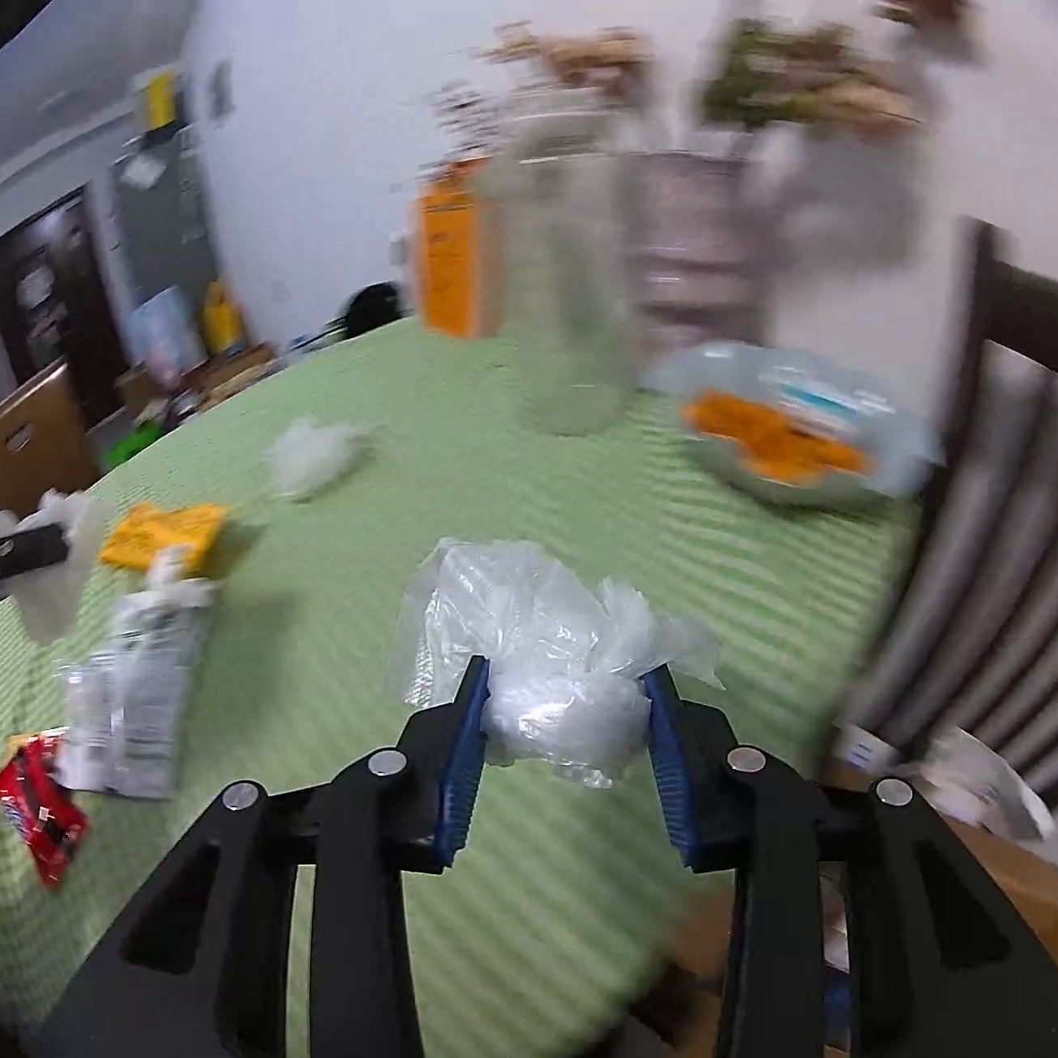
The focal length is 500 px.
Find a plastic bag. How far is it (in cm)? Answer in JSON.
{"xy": [569, 652], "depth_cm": 10.6}
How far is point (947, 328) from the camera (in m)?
0.345
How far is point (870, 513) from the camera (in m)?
0.319
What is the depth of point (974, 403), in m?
0.266
